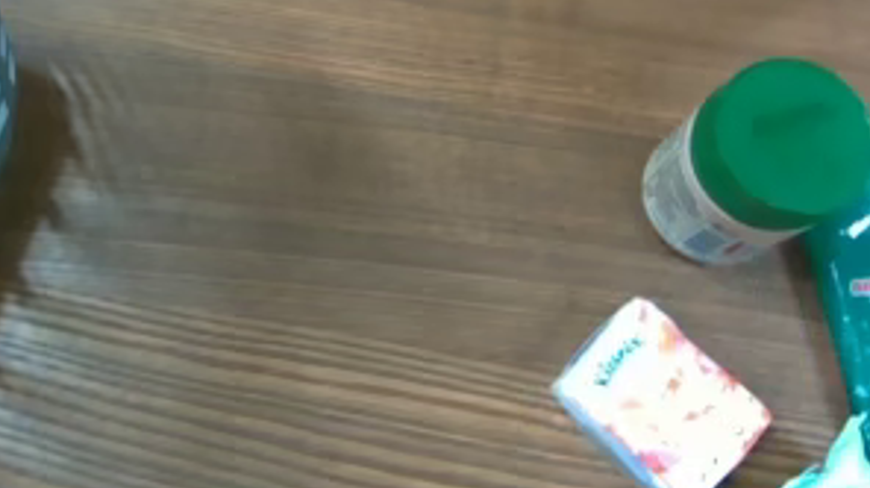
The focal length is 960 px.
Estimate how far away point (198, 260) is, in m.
0.434
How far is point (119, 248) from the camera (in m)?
0.434
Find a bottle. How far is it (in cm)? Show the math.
Position in the image: (762, 163)
Endpoints: (649, 219), (862, 100)
Size in pixels = √((862 − 649)² + (219 − 100)²) = 244 px
Actual size ≈ 9.9 cm
Distance = focal length × actual size ÷ size in pixels = 960 × 9.9 ÷ 244 = 39.0 cm
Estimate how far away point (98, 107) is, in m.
0.455
